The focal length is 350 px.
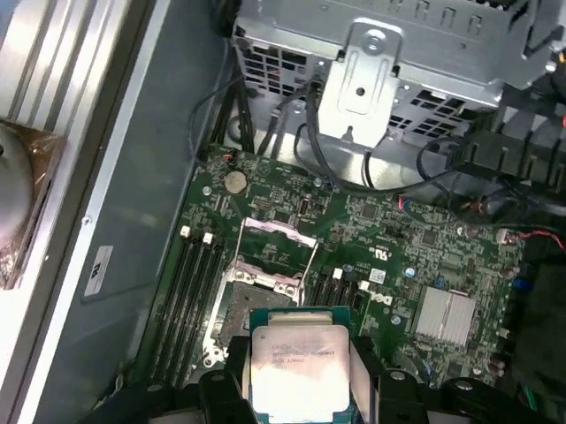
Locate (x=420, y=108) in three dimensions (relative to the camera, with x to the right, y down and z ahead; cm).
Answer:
(11.0, -8.5, 27.5)

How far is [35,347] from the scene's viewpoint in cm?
16.5

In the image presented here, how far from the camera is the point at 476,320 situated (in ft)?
1.008

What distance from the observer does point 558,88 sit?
0.762 feet

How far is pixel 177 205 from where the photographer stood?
1.017 feet

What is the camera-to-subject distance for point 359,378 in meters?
0.131

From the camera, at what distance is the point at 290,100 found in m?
0.323

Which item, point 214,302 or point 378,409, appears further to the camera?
point 214,302

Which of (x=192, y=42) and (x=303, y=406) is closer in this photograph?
(x=303, y=406)

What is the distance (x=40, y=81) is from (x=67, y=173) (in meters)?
0.100

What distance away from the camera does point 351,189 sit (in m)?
0.304

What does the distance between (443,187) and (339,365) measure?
0.704 feet

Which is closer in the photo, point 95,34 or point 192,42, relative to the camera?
point 192,42

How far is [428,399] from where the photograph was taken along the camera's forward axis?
0.107 m

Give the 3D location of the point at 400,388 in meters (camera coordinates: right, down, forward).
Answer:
(0.036, 0.051, 0.104)

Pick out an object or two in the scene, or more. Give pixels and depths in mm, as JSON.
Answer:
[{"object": "cpu cover", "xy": [279, 250], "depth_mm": 314}]

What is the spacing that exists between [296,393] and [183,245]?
0.192 meters

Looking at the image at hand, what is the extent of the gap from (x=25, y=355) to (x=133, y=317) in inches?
4.83
